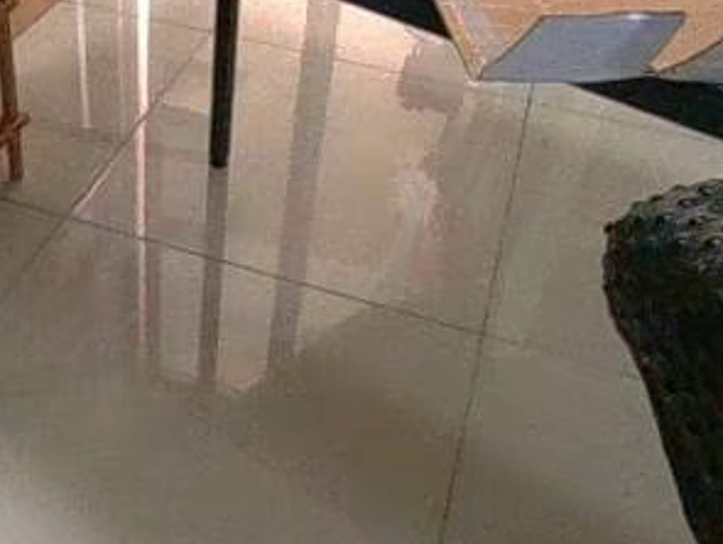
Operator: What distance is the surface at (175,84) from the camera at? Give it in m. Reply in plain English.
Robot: The distance between the lens and the surface at (175,84) is 1.363 metres.
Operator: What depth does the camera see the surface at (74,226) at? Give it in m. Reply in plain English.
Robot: Seen from the camera, the surface at (74,226) lies at a depth of 1.144 metres.
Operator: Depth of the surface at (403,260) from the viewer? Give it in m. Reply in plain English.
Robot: The surface at (403,260) appears at a camera distance of 1.159 metres.
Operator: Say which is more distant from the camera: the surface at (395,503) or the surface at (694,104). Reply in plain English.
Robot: Of the surface at (395,503) and the surface at (694,104), the more remote from the camera is the surface at (395,503).
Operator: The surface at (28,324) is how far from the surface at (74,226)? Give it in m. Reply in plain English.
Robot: The actual distance between the surface at (74,226) and the surface at (28,324) is close to 0.156 metres.
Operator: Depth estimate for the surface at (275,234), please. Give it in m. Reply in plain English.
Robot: Measured from the camera, the surface at (275,234) is 1.168 metres away.
